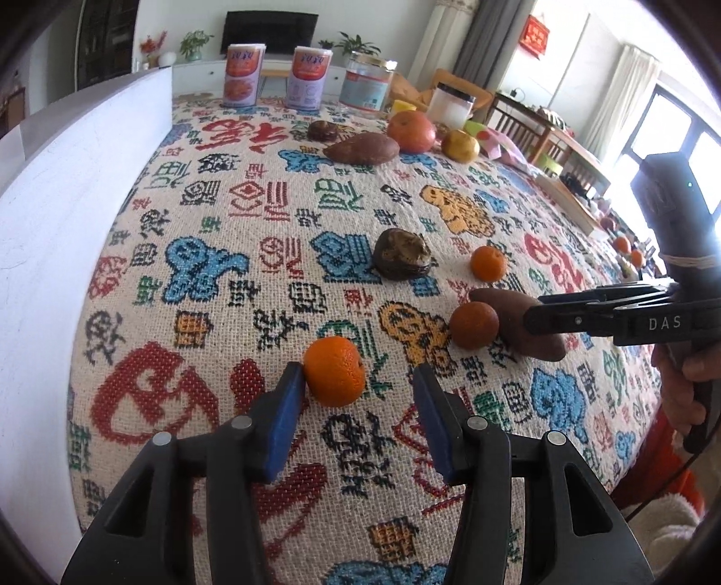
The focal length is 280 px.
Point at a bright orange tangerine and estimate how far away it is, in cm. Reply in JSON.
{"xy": [335, 368], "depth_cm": 11.2}
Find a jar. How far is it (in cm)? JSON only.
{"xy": [367, 85], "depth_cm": 38.6}
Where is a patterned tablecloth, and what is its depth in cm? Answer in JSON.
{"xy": [225, 251], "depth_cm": 17.0}
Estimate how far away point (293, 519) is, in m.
0.09
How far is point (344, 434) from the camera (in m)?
0.12
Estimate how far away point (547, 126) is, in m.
1.40
